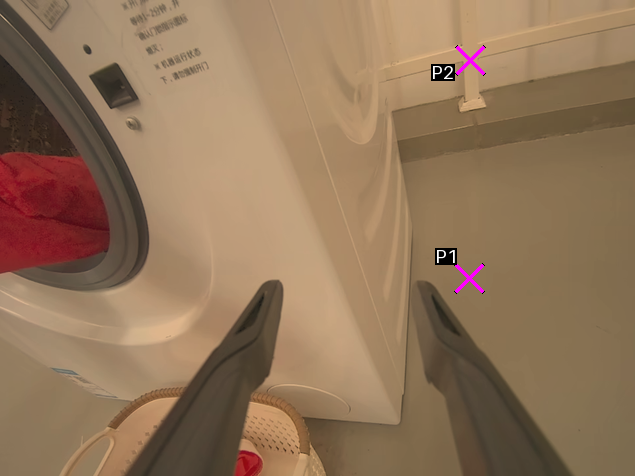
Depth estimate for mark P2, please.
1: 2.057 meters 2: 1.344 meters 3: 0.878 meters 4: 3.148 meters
3

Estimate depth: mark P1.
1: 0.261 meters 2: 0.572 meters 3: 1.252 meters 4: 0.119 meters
2

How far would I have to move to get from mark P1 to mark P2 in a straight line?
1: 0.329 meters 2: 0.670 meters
2

